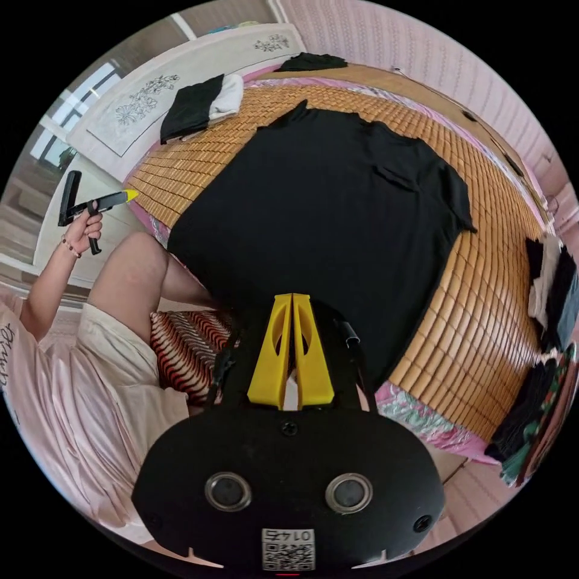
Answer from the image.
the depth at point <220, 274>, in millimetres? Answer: about 285 millimetres
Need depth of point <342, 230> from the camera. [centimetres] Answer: about 24.9 centimetres
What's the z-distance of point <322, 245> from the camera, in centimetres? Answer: about 25.1 centimetres
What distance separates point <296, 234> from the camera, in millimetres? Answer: about 261 millimetres
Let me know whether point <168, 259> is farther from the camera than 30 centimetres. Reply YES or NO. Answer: YES
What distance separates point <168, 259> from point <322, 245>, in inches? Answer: about 18.1 inches
